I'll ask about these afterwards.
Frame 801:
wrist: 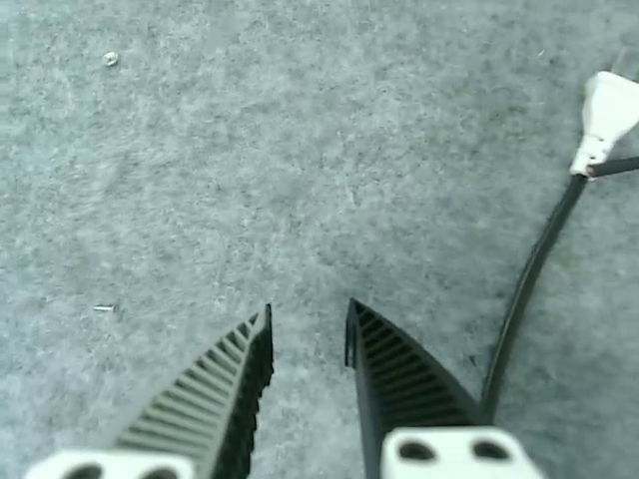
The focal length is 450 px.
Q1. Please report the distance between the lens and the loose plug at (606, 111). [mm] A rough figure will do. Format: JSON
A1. {"answer_mm": 170}

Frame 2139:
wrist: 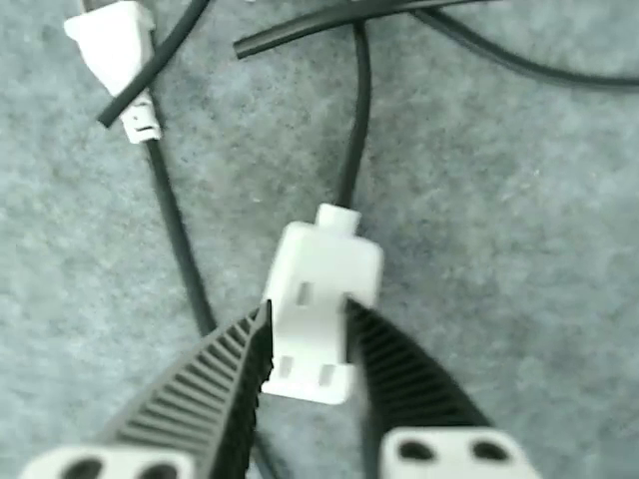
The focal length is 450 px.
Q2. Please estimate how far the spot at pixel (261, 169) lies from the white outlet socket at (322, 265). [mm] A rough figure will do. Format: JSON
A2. {"answer_mm": 42}

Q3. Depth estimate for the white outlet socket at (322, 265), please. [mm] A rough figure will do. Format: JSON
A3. {"answer_mm": 123}

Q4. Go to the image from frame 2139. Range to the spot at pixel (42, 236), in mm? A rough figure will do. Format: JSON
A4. {"answer_mm": 155}

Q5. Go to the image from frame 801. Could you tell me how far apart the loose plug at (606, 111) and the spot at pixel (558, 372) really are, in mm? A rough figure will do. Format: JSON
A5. {"answer_mm": 99}

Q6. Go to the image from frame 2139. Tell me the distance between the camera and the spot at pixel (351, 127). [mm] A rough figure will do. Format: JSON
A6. {"answer_mm": 140}

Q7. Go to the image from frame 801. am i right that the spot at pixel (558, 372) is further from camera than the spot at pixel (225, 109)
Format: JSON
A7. {"answer": false}

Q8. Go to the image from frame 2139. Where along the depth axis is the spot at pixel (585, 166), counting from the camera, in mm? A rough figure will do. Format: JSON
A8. {"answer_mm": 135}

